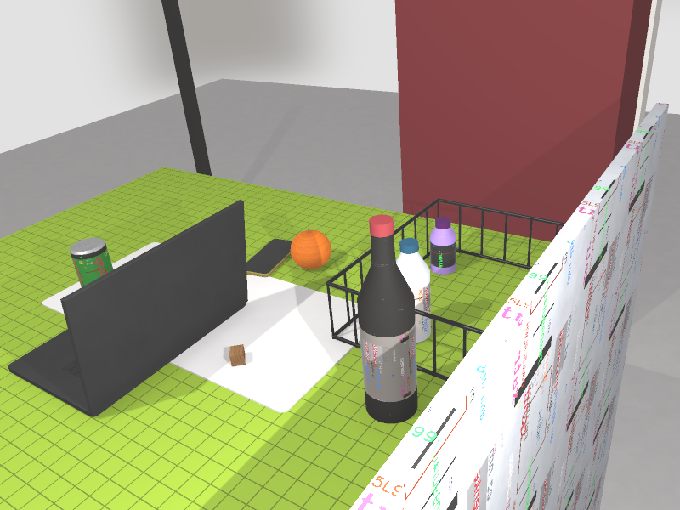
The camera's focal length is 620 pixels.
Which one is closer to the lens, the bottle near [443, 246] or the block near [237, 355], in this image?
block
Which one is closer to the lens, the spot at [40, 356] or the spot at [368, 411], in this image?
spot at [368, 411]
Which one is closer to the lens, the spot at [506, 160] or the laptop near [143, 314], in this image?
laptop near [143, 314]
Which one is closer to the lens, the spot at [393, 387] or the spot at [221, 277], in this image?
spot at [393, 387]
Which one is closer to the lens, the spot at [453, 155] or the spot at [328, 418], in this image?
spot at [328, 418]
